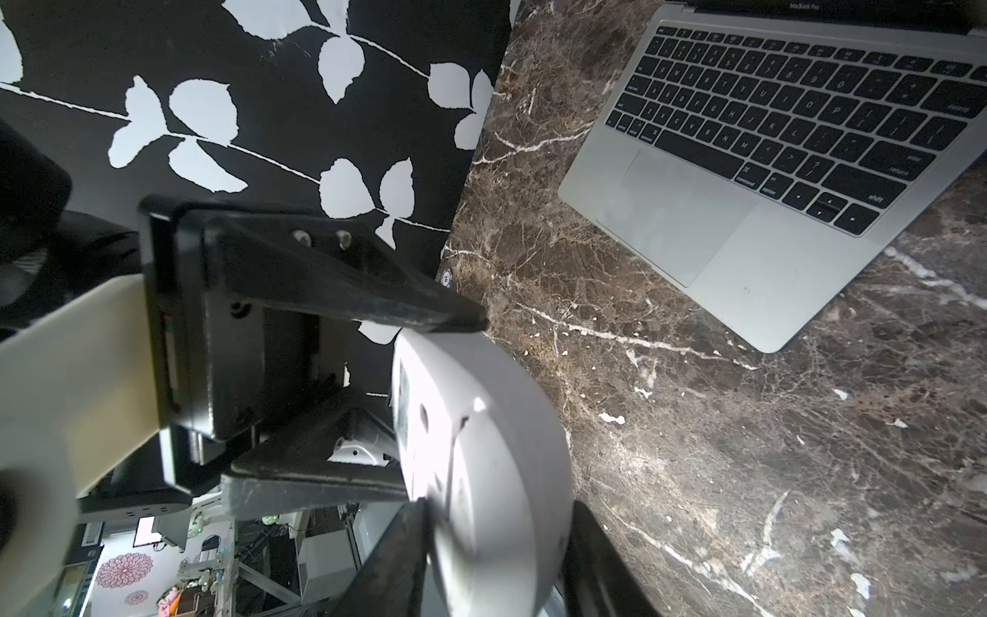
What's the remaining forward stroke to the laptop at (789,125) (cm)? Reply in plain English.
In the gripper's forward direction, the gap from the tips to the laptop at (789,125) measures 25.1 centimeters.
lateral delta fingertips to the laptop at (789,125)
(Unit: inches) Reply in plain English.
Compared with the fingertips, the laptop at (789,125) sits off to the side by 9.4 inches right.
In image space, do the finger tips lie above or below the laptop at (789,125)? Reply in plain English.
In the camera image, the finger tips are below the laptop at (789,125).
